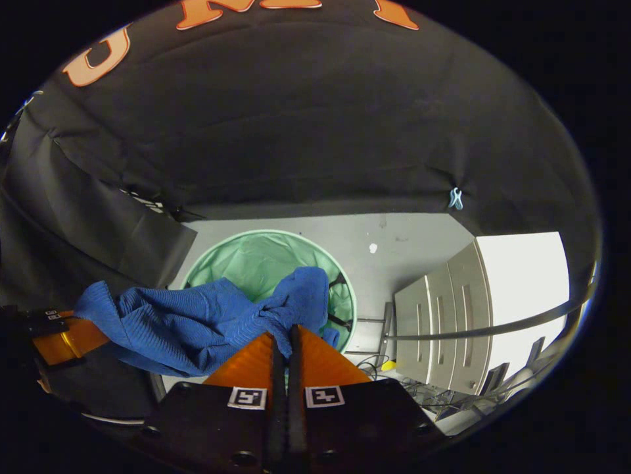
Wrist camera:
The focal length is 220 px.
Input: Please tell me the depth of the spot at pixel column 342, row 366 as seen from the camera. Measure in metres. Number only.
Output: 0.092
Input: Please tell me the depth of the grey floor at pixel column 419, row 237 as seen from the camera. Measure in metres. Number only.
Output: 1.059
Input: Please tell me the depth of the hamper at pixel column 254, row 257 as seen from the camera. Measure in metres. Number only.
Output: 0.581
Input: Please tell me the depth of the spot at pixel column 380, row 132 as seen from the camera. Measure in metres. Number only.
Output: 0.669
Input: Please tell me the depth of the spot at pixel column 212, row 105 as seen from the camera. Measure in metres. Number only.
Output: 0.473
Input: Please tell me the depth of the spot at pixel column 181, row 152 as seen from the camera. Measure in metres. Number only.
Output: 0.618
